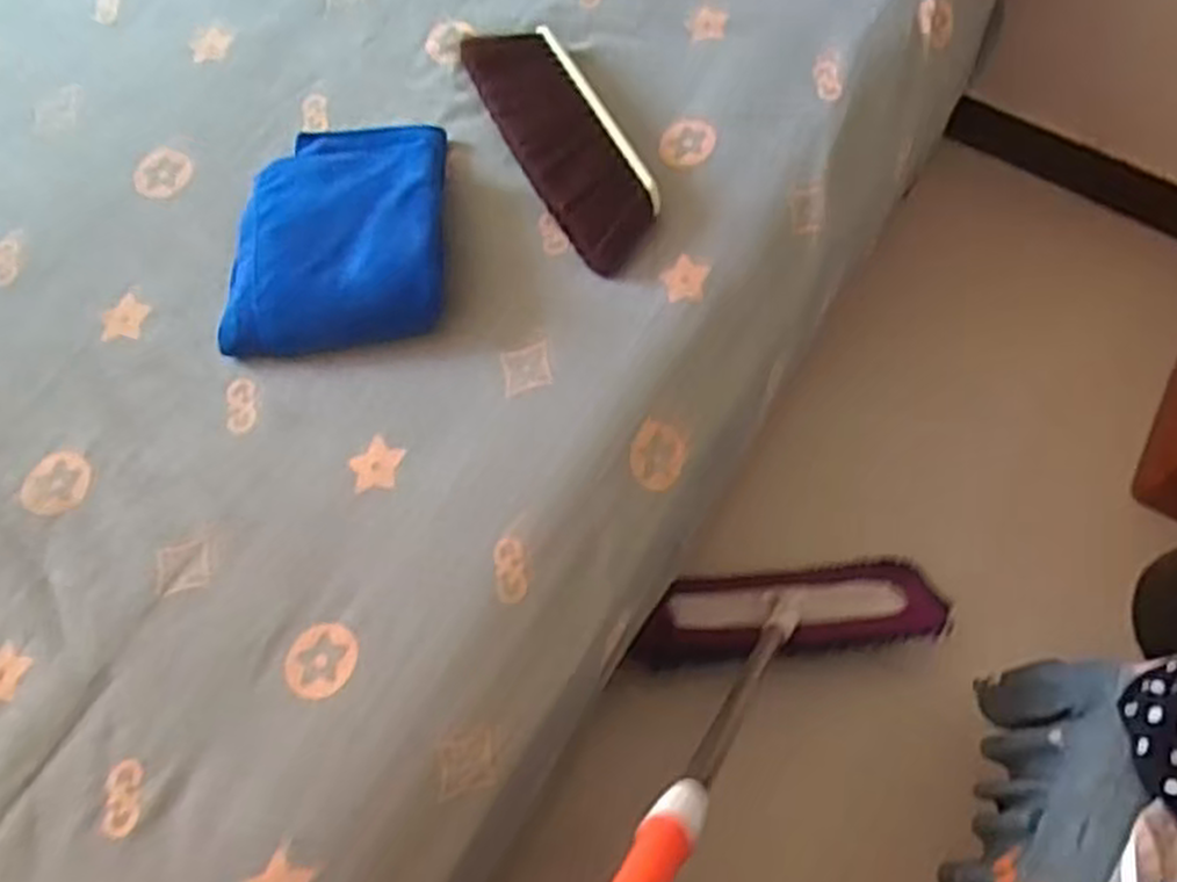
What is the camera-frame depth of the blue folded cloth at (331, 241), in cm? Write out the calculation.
Opposite edges: (328, 132), (328, 352)
Actual size parallel to the image plane ≈ 20.4 cm
Size in pixels = 352 - 132 = 220 px
Focal length ≈ 900 px
Depth = focal length × actual size / size in pixels = 900 × 20.4 / 220 = 83.5 cm
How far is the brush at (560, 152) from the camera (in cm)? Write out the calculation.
Opposite edges: (471, 36), (625, 265)
Actual size parallel to the image plane ≈ 27.0 cm
Size in pixels = √((625 - 471)² + (265 - 36)²) = 276 px
Depth = focal length × actual size / size in pixels = 900 × 27.0 / 276 = 88.0 cm
